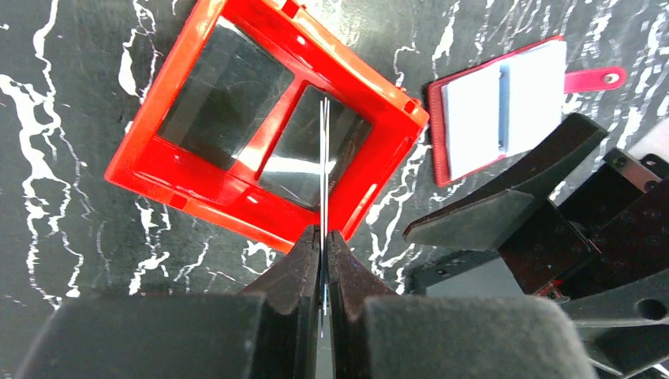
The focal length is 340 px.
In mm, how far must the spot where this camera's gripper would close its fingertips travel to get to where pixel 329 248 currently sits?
32

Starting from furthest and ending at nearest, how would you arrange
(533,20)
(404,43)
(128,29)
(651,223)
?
(533,20) → (404,43) → (128,29) → (651,223)

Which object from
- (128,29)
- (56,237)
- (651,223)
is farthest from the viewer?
(56,237)

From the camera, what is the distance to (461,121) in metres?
0.311

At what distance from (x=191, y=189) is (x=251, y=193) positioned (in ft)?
0.210

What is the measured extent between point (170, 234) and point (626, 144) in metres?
0.550

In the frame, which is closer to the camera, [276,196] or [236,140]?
[236,140]

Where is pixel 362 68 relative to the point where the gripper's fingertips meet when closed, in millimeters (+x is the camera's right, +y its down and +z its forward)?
(21, -85, 36)

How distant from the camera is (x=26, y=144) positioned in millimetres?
207

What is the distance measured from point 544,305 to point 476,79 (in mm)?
309

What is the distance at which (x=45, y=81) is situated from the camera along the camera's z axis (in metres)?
0.198

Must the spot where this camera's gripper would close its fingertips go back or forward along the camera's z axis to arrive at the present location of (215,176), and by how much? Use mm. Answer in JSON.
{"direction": "forward", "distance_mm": 88}

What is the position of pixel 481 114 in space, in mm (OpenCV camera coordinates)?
(144, -73, 318)

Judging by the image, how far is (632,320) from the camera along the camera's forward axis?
136 mm

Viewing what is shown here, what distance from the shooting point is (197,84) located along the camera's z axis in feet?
0.746

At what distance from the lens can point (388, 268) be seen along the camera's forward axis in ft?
1.192

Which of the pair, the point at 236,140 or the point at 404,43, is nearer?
the point at 236,140

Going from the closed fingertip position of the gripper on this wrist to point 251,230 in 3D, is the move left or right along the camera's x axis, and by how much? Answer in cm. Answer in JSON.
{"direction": "left", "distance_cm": 4.2}

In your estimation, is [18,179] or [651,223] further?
[18,179]

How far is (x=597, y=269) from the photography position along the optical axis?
18.4 centimetres

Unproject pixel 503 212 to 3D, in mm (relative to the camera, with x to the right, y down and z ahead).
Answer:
(106, 12, 205)

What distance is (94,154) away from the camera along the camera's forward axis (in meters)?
0.222

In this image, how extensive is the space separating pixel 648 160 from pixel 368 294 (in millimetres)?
193

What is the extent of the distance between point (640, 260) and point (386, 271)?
22.5 centimetres

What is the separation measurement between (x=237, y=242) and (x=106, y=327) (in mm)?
261

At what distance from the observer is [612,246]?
0.174 metres

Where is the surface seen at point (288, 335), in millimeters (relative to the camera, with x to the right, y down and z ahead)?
(-5, 19, 46)
